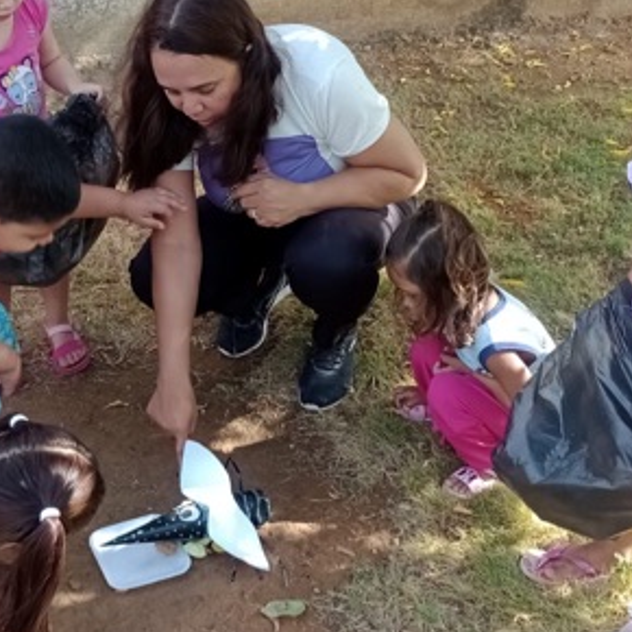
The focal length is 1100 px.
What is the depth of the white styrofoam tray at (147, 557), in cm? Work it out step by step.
Edges: (100, 571), (184, 547)
Actual size ≈ 20.3 cm
Size in pixels = √((184 − 100)² + (571 − 547)²) = 87 px
Distance from the camera = focal length × actual size / size in pixels = 1100 × 20.3 / 87 = 256.7 cm
